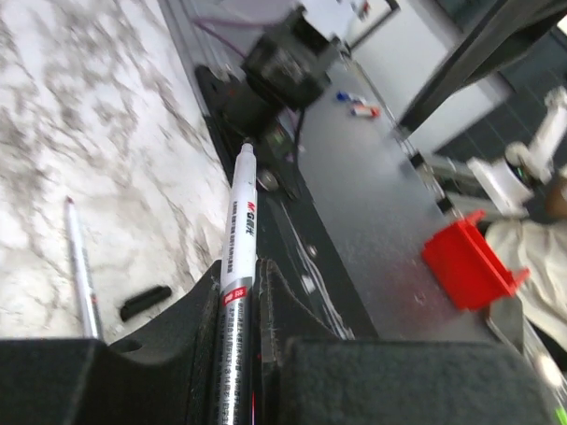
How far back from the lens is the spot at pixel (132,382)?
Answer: approx. 0.038 metres
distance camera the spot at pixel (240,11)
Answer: approx. 0.725 metres
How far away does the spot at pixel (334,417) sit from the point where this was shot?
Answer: approx. 0.030 metres
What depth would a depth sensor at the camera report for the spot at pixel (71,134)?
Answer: approx. 0.336 metres
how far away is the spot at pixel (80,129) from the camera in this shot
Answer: approx. 0.346 metres
